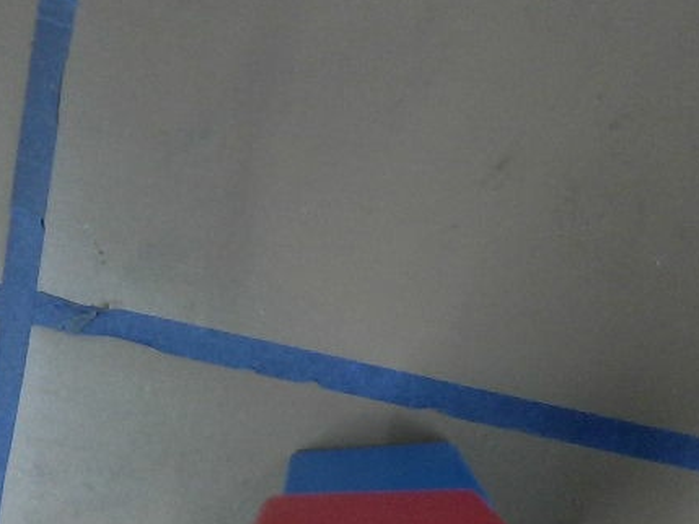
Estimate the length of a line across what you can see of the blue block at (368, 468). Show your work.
Real size ~ 4.8 cm
Edge pixels: (291, 466), (468, 471)
Apparent size = sqrt((468 - 291)**2 + (471 - 466)**2) = 177 px
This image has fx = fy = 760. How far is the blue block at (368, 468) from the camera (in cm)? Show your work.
Depth = focal length * real size / apparent size = 760 * 4.8 / 177 = 20.6 cm
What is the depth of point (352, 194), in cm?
20.7
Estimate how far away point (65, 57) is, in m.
0.201
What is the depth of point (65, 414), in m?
0.219
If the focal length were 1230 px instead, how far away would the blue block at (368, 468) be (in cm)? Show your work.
Depth = focal length * real size / apparent size = 1230 * 4.8 / 177 = 33.4 cm
